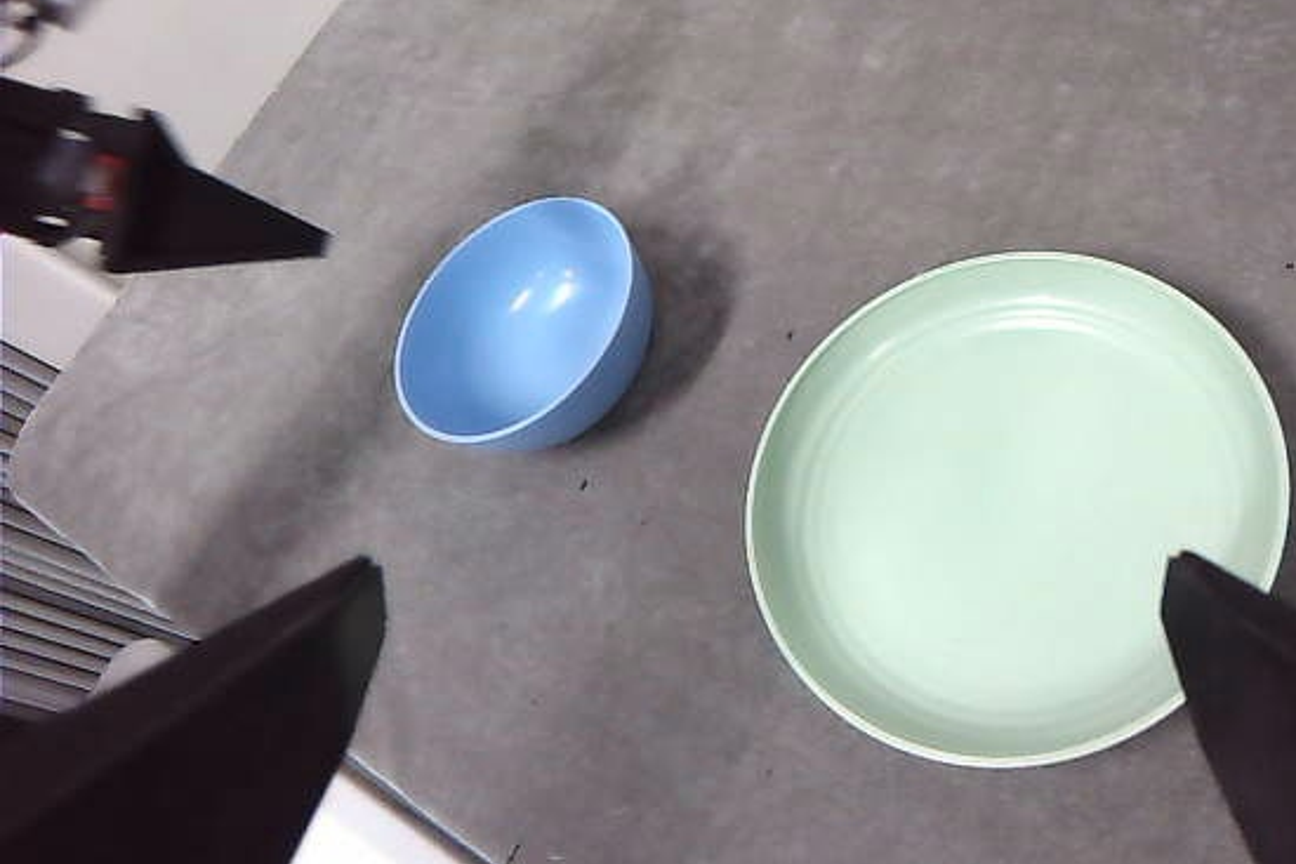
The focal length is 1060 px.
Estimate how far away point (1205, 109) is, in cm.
46.6
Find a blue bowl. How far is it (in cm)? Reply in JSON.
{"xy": [526, 330], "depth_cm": 56.3}
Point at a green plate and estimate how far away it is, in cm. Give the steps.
Pixel: (986, 464)
Opposite edges: (849, 721), (1175, 292)
Size in pixels = √((1175 − 849)² + (721 − 292)²) = 539 px
True size ≈ 19.9 cm
Distance from the camera = focal length × true size / size in pixels = 1060 × 19.9 / 539 = 39.1 cm
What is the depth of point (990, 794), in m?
0.367
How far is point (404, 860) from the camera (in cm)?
45.0
